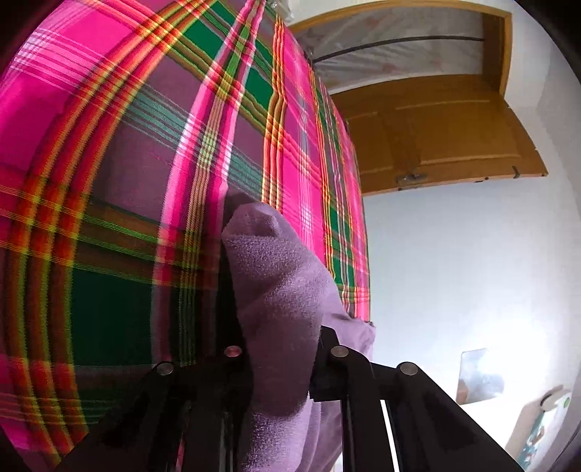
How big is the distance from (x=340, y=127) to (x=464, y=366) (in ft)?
4.894

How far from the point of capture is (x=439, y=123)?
41.14 inches

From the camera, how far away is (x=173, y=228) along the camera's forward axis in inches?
3.76

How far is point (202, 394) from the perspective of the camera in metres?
0.056

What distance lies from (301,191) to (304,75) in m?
0.265

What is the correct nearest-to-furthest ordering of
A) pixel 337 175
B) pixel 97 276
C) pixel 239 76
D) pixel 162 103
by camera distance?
pixel 97 276 → pixel 162 103 → pixel 239 76 → pixel 337 175

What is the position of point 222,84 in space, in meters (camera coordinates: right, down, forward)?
(-0.050, -0.124, 0.129)

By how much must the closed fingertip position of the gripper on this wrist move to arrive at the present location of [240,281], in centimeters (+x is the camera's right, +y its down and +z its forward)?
(-2.3, -2.0, -2.8)

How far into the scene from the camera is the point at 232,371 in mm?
74

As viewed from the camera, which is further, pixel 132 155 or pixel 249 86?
pixel 249 86

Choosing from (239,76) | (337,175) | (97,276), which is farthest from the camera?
(337,175)

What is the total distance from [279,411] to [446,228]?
1.511 m

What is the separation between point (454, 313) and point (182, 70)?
5.005ft

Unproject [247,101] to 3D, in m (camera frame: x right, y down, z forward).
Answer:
(-0.035, -0.124, 0.155)

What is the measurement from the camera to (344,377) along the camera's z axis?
0.072 metres

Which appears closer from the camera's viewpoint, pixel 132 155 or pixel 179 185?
pixel 132 155

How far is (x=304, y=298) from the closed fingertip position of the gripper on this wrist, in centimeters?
3.6

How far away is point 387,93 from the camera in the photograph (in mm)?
1296

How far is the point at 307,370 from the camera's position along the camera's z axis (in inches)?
3.02

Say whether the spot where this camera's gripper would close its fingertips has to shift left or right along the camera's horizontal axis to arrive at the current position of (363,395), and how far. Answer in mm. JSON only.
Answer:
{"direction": "right", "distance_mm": 23}

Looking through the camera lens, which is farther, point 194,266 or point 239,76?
point 239,76

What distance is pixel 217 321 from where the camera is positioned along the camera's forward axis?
0.371 feet

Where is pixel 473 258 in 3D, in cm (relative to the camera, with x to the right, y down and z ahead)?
(115.9, 5.6, 105.6)

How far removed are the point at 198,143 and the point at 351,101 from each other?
1811 mm

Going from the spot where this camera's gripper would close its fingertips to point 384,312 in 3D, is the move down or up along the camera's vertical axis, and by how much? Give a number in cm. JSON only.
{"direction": "down", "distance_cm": 35.6}

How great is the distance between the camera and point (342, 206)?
381 millimetres

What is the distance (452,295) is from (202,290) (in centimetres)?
145.3
